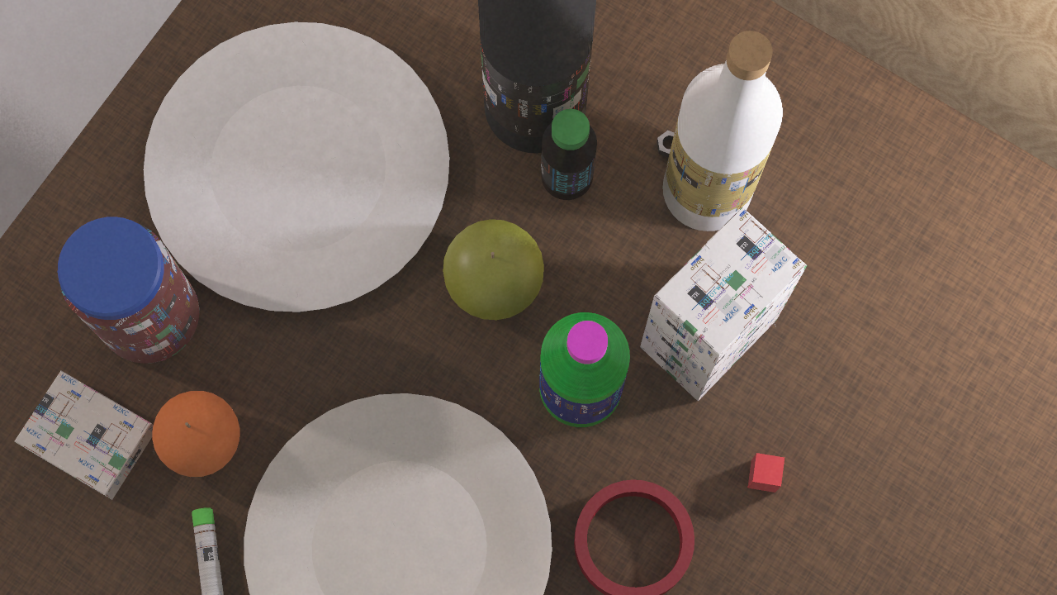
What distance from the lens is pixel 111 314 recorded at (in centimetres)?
133.6

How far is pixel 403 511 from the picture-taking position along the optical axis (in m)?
1.447

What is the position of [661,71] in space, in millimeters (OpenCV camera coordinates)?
(115, -196, 1549)

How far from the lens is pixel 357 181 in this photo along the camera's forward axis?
1.519m

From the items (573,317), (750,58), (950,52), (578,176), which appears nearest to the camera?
(750,58)

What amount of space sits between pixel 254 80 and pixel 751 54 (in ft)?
1.627

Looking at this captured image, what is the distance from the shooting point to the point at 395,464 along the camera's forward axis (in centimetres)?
145.7

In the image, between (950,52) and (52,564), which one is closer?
(52,564)

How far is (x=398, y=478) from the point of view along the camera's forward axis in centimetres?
145.4

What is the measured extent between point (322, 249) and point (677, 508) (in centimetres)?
36.7

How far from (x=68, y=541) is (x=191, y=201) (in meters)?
0.299

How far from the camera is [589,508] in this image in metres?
1.428

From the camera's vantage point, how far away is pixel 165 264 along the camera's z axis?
136.3cm

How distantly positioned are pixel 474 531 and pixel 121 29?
42.48 inches

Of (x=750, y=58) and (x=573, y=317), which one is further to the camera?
(x=573, y=317)

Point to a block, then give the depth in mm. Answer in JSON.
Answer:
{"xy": [765, 473], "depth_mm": 1427}

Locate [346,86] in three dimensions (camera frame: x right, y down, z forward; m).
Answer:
(-0.157, -0.181, 1.538)

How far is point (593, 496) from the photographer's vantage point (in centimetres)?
143.1
